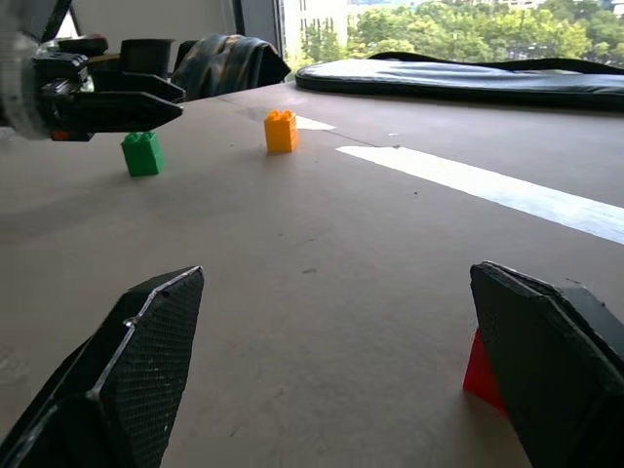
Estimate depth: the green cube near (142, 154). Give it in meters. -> ~0.401 meters
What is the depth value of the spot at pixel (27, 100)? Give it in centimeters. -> ~28.5 centimeters
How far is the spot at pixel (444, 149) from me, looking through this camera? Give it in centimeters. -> ~43.7 centimeters
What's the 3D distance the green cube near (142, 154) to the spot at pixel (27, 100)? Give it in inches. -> ~4.9 inches
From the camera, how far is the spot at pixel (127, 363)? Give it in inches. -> ~2.5 inches
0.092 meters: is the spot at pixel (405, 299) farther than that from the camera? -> Yes
